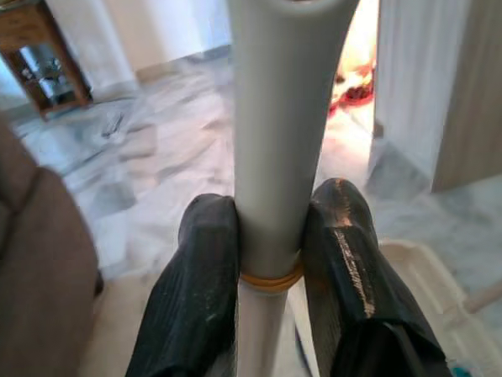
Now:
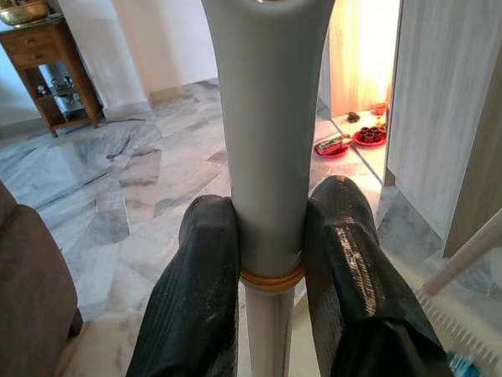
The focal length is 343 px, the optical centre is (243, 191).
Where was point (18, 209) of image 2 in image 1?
[42, 172]
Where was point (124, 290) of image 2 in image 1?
[140, 250]
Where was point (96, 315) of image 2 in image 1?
[116, 274]
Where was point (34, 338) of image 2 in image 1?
[69, 288]
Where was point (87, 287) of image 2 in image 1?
[103, 251]
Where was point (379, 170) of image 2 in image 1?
[368, 124]
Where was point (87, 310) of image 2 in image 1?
[107, 270]
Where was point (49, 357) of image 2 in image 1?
[82, 306]
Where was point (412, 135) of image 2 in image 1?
[398, 83]
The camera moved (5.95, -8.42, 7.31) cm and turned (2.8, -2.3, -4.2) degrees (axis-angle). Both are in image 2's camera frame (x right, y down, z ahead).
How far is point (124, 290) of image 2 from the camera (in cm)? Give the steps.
Match in image 1: (140, 250)
Lens distortion: small
Without the rotation = (140, 250) rotated by (-2.8, 2.3, 4.2) degrees = (149, 259)
Parallax in y = 259 - 290 = -31 px
Pixels from centre = 259 - 191 = 68 px
Depth = (focal length * move down - pixels from centre * move ahead) / parallax = (343 * (-8.42) - 68 * 7.31) / (-31) = (-2888.06 - 497.08) / (-31) = -3385.14 / (-31) = 109.2 cm
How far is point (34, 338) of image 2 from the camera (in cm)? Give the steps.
Match in image 1: (69, 288)
Lens distortion: small
Without the rotation = (69, 288) rotated by (-2.8, 2.3, 4.2) degrees = (77, 292)
Parallax in y = 292 - 338 = -46 px
Pixels from centre = 292 - 191 = 101 px
Depth = (focal length * move down - pixels from centre * move ahead) / parallax = (343 * (-8.42) - 101 * 7.31) / (-46) = (-2888.06 - 738.31) / (-46) = -3626.37 / (-46) = 78.8 cm
